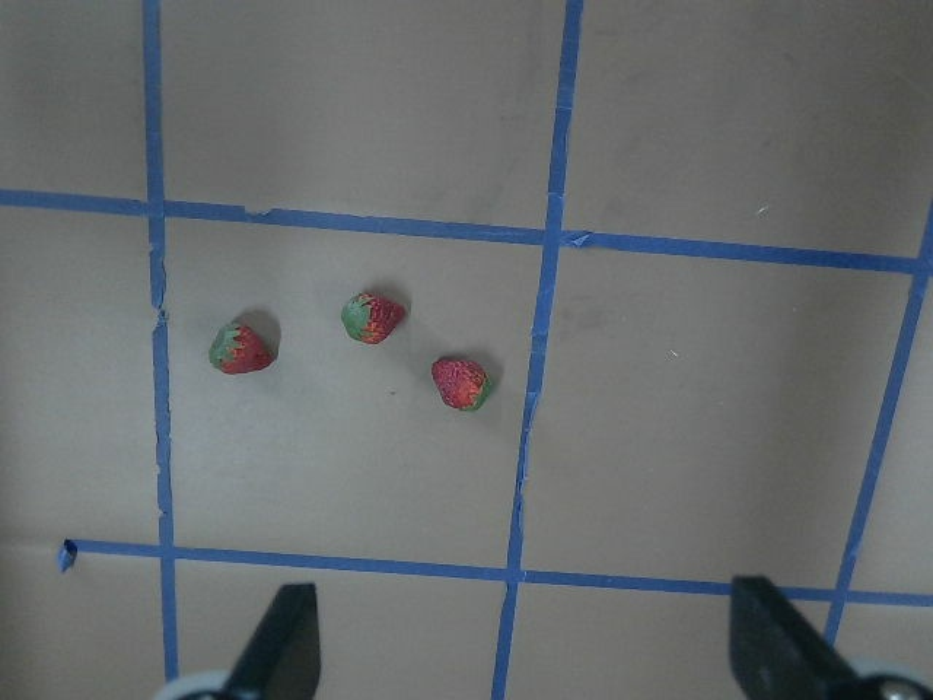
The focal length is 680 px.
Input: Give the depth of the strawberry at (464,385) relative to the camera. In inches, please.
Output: About 16.3 inches
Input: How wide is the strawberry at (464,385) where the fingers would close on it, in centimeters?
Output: About 3.3 centimeters
